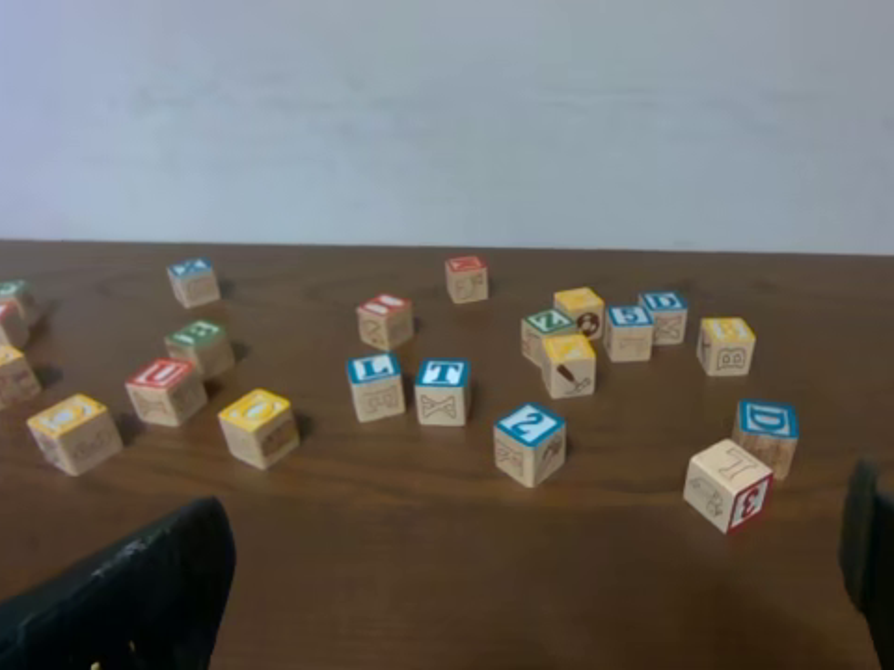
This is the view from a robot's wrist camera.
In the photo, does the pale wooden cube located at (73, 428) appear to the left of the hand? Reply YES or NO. YES
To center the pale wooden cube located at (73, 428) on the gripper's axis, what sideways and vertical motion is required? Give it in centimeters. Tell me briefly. Move 25.9 cm to the left and 11.8 cm down.
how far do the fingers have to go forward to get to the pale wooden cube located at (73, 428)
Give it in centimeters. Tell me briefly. That'd be 20.9 cm.
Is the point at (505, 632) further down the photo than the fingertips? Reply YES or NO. YES.
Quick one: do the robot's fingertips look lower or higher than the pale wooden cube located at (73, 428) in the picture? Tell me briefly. The robot's fingertips are lower in the picture.
